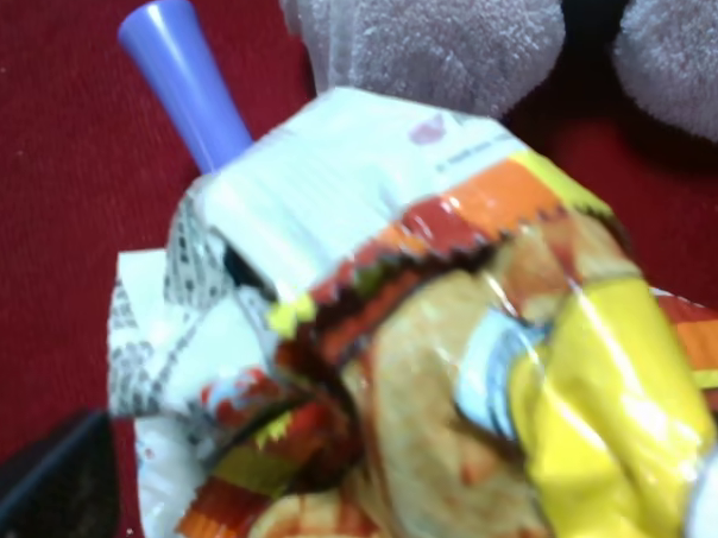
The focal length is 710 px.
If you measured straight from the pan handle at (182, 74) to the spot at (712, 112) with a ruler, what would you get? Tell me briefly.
Somewhere around 15.5 cm.
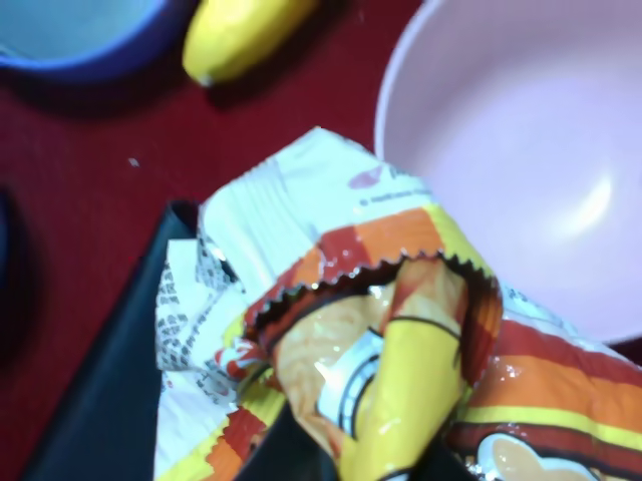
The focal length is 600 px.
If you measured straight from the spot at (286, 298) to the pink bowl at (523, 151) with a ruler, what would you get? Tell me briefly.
Somewhere around 24.3 cm.
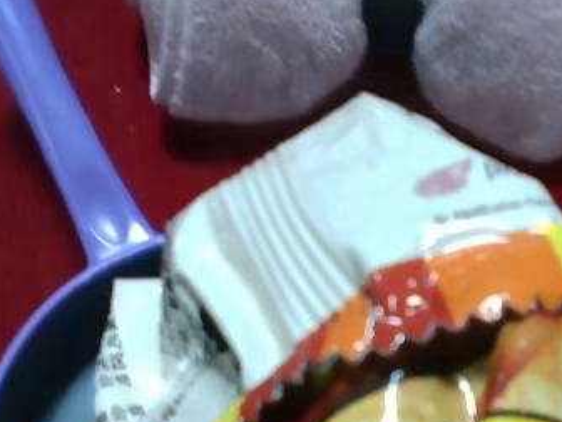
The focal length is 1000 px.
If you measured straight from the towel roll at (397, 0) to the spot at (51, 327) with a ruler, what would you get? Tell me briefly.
Somewhere around 15.2 cm.
